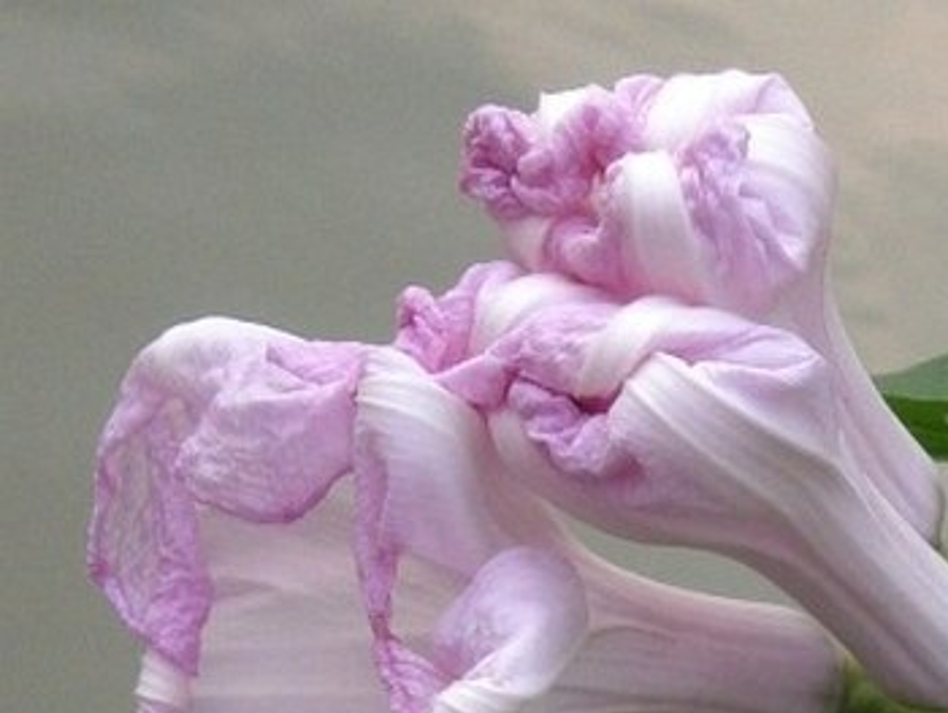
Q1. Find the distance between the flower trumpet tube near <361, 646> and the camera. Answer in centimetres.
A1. 42.8 cm

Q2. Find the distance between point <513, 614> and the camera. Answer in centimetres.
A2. 40.7 cm

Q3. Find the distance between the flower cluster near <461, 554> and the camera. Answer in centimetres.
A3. 41.2 cm

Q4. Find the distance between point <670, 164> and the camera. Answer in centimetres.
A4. 41.9 cm

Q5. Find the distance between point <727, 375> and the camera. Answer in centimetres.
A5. 41.2 cm

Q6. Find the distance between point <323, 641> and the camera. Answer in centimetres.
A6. 42.6 cm

